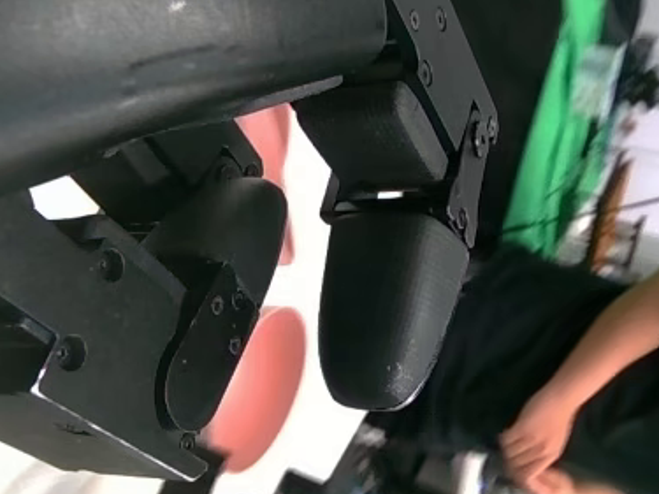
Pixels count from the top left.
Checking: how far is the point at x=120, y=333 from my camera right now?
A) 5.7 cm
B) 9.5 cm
B)
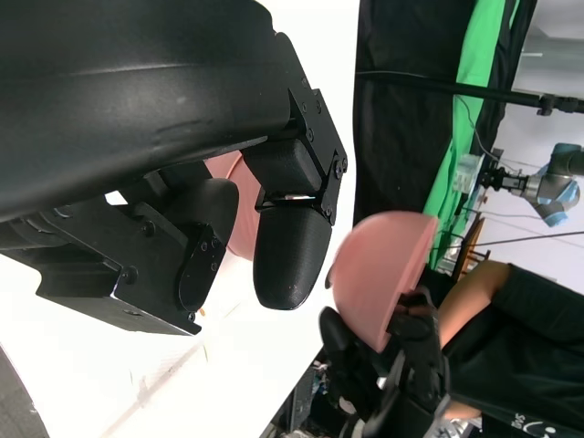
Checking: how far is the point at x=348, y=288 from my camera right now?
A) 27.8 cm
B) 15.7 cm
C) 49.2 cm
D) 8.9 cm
A)
